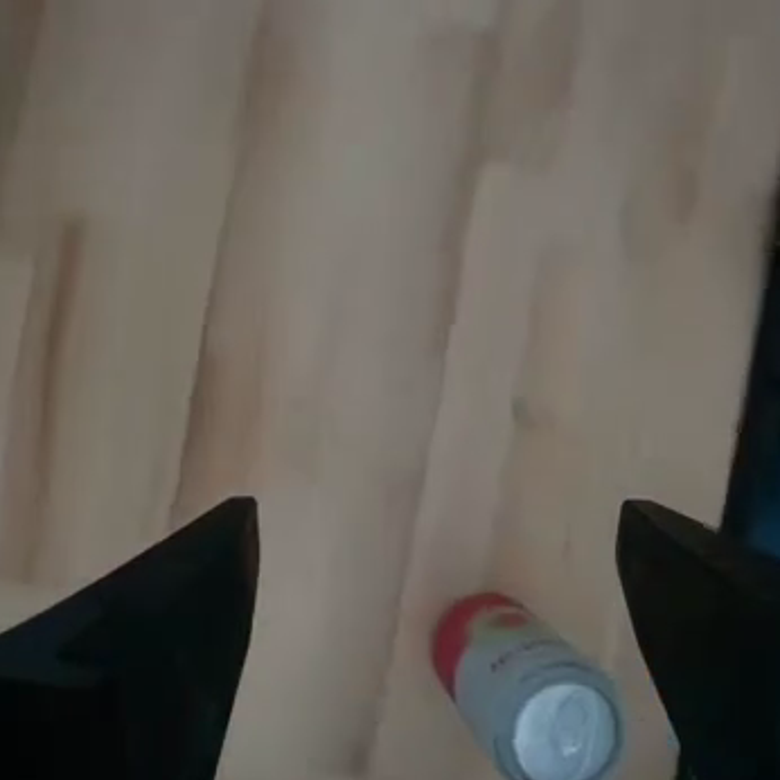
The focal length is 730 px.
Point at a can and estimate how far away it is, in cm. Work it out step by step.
Pixel: (537, 702)
Endpoints: (484, 747), (569, 647)
Apparent span = √((569 − 484)² + (747 − 647)²) = 131 px
Actual span ≈ 5.9 cm
Distance = focal length × actual span ÷ apparent span = 730 × 5.9 ÷ 131 = 32.9 cm
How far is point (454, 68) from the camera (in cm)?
42.1
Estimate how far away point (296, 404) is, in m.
0.408
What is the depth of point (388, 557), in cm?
42.0
